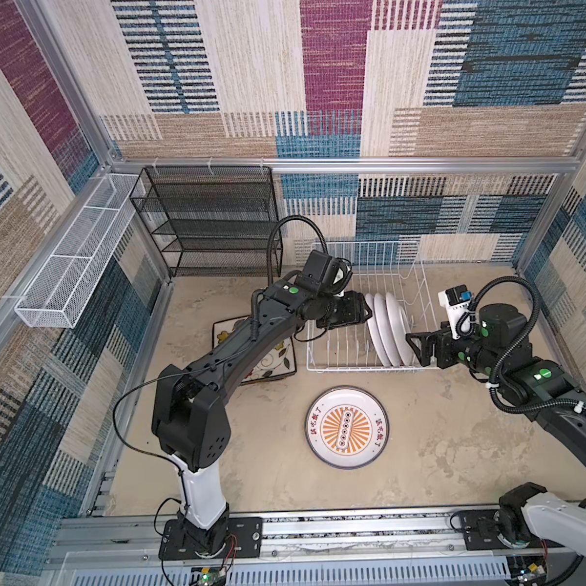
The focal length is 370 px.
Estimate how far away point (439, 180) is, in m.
1.031
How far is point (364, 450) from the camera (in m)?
0.853
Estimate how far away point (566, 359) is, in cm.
104.7
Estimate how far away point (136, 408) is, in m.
0.953
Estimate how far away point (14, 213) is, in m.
0.672
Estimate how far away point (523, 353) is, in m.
0.570
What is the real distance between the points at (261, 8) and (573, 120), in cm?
75.3
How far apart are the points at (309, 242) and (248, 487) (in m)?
0.713
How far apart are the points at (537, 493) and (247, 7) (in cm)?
104.6
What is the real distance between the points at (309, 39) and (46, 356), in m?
0.830
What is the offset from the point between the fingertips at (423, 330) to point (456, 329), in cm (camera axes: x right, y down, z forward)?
3.0, -1.0, -11.2
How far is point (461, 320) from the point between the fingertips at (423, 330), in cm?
12.5
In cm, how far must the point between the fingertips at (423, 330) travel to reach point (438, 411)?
26.8
